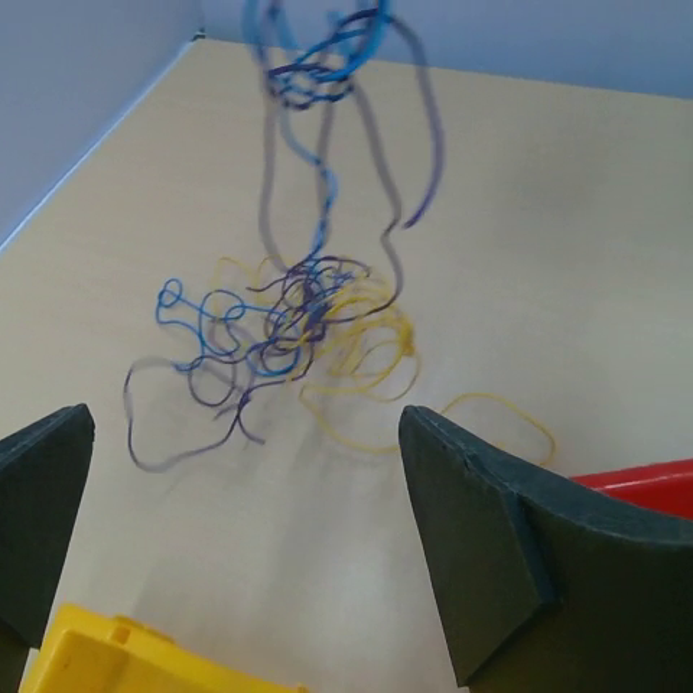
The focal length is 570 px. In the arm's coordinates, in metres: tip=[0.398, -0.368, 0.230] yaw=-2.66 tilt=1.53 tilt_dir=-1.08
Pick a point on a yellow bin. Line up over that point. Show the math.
Yellow bin: pixel (94, 653)
Where the gripper would land: (322, 602)
Offset right in the picture ≈ -0.109 m
Offset up in the picture ≈ -0.030 m
Picture right, in the arm's axes = (cos(yaw), sin(yaw)) = (cos(-2.66), sin(-2.66)) = (-0.886, -0.463)
Picture up, in the arm's axes = (-sin(yaw), cos(yaw)) = (0.463, -0.886)
Move = offset right × picture right + offset up × picture up = -0.109 × (-0.886, -0.463) + (-0.030) × (0.463, -0.886) = (0.083, 0.077) m
Goal = tip + move = (0.398, -0.368) + (0.083, 0.077) = (0.481, -0.291) m
Length of the move = √(0.083² + 0.077²) = 0.113 m
Already lined up (within 0.02 m)? 0.113 ≥ 0.02, so no
